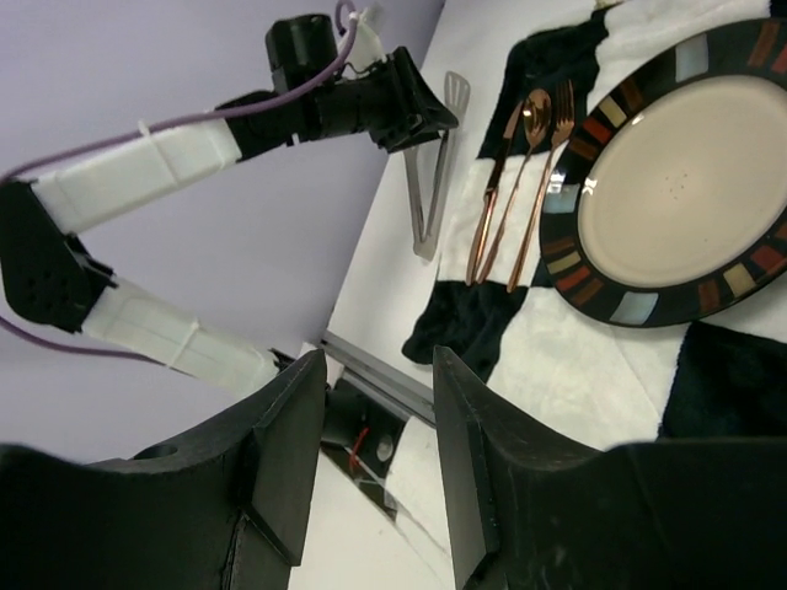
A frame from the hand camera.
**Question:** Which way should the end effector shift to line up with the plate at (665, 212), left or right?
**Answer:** Right!

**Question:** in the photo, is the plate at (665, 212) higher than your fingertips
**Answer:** Yes.

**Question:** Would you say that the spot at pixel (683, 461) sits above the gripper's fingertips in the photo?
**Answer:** No.

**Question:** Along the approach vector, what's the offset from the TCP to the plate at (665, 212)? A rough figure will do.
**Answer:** 0.19 m forward.

